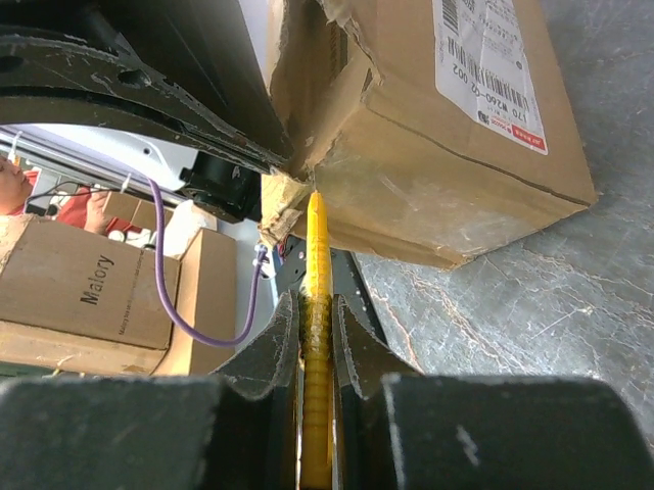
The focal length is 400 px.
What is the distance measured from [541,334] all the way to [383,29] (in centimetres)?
16.9

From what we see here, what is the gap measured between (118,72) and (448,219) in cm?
15.9

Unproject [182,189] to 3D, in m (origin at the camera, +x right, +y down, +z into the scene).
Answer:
(-0.145, -0.057, 0.404)

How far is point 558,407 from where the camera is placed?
0.108ft

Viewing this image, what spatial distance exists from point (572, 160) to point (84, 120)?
0.219 meters

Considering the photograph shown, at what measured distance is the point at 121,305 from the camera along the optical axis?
1.805ft

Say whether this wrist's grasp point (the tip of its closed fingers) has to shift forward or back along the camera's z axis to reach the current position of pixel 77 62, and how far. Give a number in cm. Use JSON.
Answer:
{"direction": "back", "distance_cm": 4.0}

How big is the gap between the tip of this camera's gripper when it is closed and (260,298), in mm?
374

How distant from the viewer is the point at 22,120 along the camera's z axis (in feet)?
0.425

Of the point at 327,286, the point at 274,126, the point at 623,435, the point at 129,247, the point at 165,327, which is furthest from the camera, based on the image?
the point at 129,247

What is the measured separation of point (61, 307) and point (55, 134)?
346 mm

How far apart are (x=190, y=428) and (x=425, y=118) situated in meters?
0.141

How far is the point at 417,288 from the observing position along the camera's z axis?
295 mm

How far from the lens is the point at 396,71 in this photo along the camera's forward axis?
5.65 inches

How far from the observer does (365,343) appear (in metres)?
0.095

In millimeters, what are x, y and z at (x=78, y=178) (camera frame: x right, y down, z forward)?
(-433, -119, 694)

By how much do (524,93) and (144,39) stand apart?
17.5 cm

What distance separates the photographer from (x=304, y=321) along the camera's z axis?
0.370ft

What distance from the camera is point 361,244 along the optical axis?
23.6 centimetres

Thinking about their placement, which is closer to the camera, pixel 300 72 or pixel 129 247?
pixel 300 72

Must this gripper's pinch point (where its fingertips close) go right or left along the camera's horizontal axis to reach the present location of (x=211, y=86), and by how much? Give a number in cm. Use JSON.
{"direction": "left", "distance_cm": 4.2}

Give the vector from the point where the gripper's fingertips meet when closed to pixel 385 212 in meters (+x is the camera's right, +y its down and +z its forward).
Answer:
(0.033, -0.038, 0.056)

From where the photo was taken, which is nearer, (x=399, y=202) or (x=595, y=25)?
(x=399, y=202)

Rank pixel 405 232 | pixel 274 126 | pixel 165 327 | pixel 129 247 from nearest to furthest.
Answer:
1. pixel 274 126
2. pixel 405 232
3. pixel 165 327
4. pixel 129 247

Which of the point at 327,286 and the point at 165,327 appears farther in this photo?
the point at 165,327

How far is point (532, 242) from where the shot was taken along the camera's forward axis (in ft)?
0.756

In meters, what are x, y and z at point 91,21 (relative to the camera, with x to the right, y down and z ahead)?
(-0.067, -0.064, 0.113)
